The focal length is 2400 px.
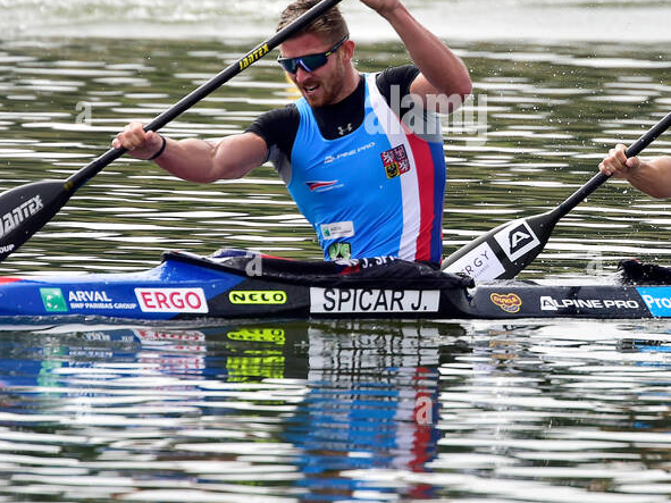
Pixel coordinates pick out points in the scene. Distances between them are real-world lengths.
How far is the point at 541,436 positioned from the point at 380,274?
202 cm

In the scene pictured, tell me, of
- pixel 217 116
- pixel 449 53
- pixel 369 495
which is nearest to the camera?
pixel 369 495

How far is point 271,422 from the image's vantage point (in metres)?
9.79

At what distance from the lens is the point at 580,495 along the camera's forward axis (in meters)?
8.67

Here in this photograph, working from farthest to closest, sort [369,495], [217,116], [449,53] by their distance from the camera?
[217,116], [449,53], [369,495]

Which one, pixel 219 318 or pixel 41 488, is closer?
pixel 41 488

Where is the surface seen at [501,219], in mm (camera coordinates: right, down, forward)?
(982, -188, 14186)

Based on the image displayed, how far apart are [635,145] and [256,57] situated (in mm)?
1985

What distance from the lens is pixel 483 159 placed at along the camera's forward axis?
53.5 ft

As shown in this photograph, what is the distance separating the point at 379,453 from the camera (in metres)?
9.29

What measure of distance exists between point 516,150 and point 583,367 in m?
5.85

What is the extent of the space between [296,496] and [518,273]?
13.5 ft

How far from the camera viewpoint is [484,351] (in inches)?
444

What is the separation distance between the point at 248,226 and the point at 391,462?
17.4 feet

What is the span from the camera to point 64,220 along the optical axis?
1445 centimetres

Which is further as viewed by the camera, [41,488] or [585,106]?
[585,106]

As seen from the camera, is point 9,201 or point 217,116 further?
point 217,116

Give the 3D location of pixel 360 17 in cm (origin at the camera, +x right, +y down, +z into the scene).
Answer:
(24, -226, 2315)

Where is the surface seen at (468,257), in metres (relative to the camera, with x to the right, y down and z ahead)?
(0.68, 0.03, 12.33)

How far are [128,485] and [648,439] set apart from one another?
2.13 m

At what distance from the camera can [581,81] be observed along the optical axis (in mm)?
19745

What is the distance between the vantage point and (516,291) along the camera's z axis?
11653 mm

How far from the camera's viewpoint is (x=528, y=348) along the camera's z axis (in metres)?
11.3
